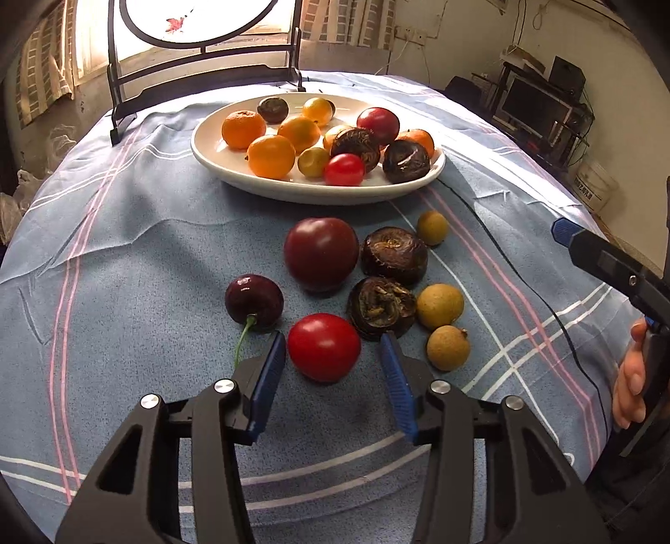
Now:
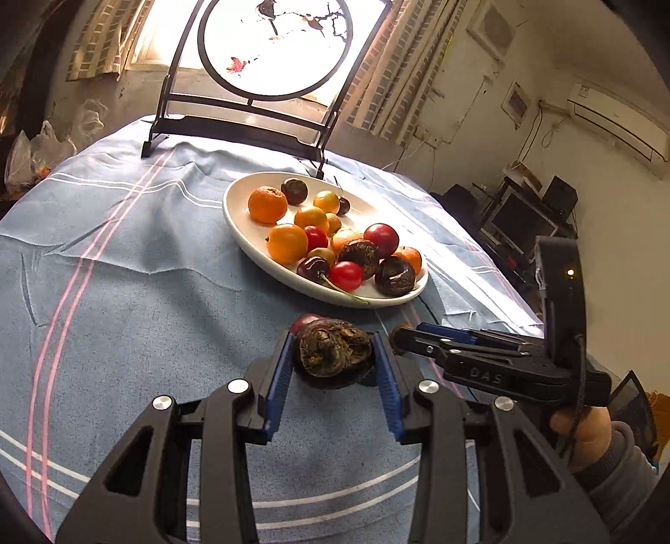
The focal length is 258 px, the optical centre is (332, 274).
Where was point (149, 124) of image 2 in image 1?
[111, 115]
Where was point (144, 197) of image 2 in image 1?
[118, 176]
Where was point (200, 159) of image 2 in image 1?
[170, 119]
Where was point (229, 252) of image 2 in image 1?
[212, 189]
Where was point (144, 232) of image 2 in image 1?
[121, 206]
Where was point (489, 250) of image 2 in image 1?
[507, 134]
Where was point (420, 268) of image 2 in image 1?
[433, 149]
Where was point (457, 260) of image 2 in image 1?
[474, 143]
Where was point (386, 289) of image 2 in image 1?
[398, 176]
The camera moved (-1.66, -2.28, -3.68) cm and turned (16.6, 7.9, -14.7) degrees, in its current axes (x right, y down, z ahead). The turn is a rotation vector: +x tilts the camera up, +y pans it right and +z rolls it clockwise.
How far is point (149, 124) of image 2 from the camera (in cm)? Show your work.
Match in image 1: (111, 115)
Lens distortion: too large to triangulate
Depth by eye ≈ 39.9 cm
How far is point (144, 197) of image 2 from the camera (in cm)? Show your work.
Match in image 1: (118, 176)
Lens distortion: too large to triangulate
Depth by eye ≈ 23.4 cm
